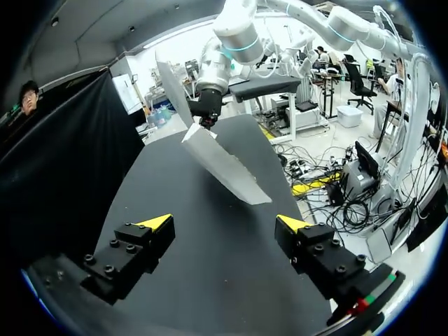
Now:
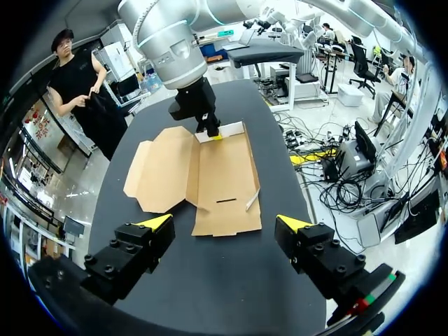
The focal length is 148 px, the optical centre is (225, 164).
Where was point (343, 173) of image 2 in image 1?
[348, 195]
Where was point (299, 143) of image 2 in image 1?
[303, 172]
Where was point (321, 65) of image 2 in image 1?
[319, 90]
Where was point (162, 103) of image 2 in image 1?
[169, 137]
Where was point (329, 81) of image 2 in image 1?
[328, 105]
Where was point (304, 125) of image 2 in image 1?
[307, 153]
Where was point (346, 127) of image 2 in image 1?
[348, 149]
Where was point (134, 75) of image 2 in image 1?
[141, 109]
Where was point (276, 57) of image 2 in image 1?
[276, 88]
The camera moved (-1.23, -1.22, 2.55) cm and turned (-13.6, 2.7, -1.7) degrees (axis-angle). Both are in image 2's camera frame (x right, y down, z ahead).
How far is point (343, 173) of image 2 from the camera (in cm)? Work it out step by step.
In image 1: (348, 195)
Lens distortion: too large to triangulate
Depth by eye ≈ 82.6 cm
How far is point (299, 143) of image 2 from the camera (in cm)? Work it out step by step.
In image 1: (303, 172)
Lens distortion: too large to triangulate
Depth by eye ≈ 122.3 cm
